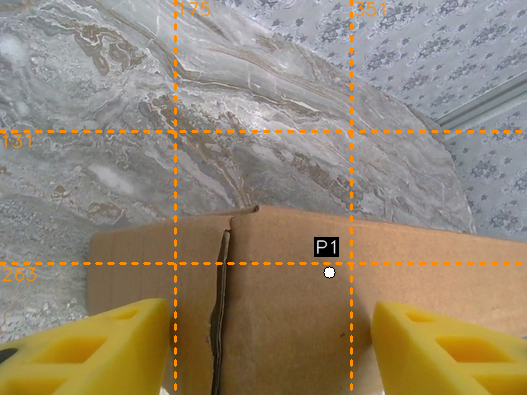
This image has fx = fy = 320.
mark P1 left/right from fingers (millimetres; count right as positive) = +16
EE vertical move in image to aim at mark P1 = up
